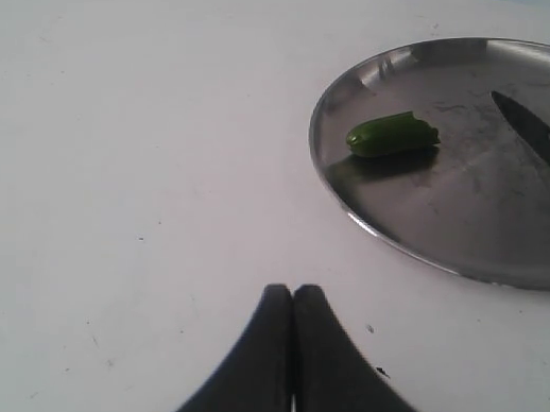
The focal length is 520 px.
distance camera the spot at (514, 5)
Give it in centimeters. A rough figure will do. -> 52
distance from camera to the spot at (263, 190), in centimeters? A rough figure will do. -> 34
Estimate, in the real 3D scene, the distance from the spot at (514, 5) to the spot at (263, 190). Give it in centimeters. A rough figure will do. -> 37
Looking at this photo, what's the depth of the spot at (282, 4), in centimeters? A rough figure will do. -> 57
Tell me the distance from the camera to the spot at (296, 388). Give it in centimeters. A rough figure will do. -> 10
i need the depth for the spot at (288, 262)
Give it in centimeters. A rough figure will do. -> 29
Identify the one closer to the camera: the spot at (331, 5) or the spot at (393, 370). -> spot at (393, 370)
